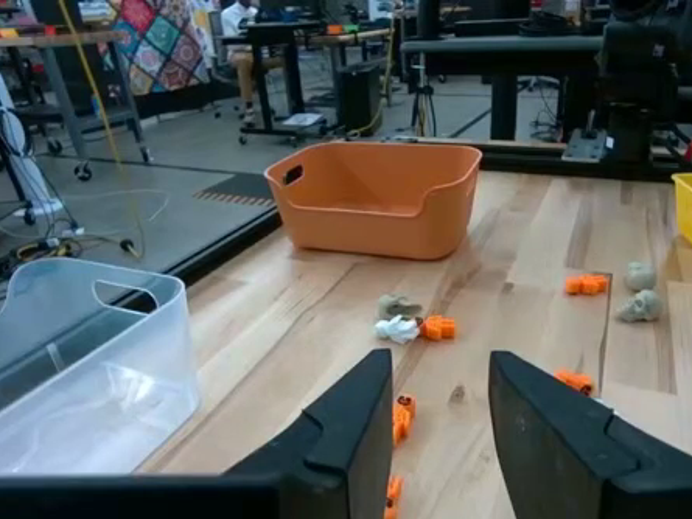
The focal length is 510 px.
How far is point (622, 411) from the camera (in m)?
0.299
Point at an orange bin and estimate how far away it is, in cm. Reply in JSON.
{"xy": [372, 199], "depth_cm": 60.2}
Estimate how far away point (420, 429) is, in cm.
29.5
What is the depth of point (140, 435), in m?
0.291
